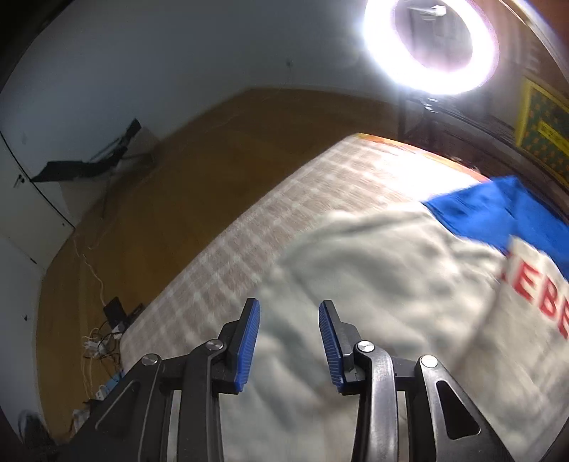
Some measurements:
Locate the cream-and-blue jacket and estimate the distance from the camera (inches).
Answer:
(373, 284), 7.9 inches
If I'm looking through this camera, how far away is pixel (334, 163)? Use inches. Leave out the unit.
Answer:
14.8
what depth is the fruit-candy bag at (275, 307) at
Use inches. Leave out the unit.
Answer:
Not in the image
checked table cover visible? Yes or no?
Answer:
Yes
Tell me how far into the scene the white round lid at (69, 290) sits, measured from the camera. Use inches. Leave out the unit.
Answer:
White round lid not found
